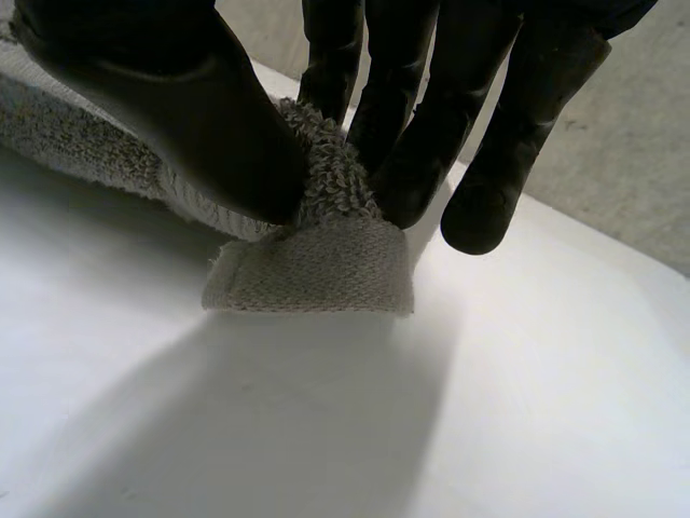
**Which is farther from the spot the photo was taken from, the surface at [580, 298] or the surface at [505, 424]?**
surface at [580, 298]

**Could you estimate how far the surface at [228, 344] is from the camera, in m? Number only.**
0.15

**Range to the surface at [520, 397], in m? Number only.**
0.19

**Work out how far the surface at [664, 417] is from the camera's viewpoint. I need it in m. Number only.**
0.22

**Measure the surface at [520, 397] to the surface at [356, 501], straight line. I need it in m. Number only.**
0.10

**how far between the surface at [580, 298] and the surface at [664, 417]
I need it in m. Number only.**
0.11

